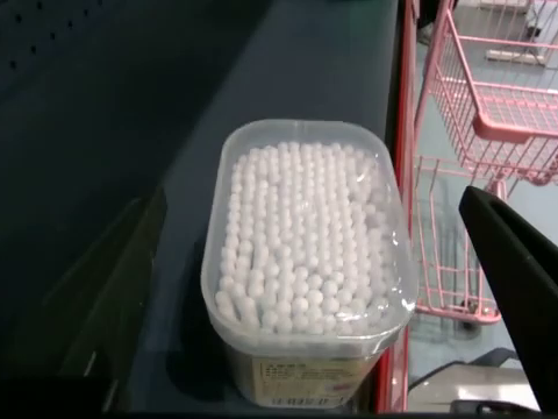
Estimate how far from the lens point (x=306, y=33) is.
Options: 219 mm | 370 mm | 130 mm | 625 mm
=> 370 mm
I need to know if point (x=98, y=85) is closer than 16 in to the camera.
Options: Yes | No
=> Yes
